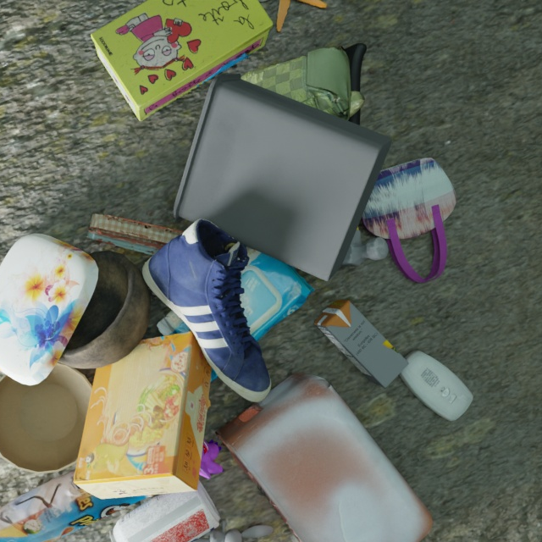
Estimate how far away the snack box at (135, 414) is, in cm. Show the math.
Opposite edges: (146, 338), (146, 496)
Physical span: about 20.2 cm
Apparent span = 496 - 338 = 158 px
Focal length: about 780 px
Depth = focal length * physical span / apparent span = 780 * 20.2 / 158 = 99.7 cm
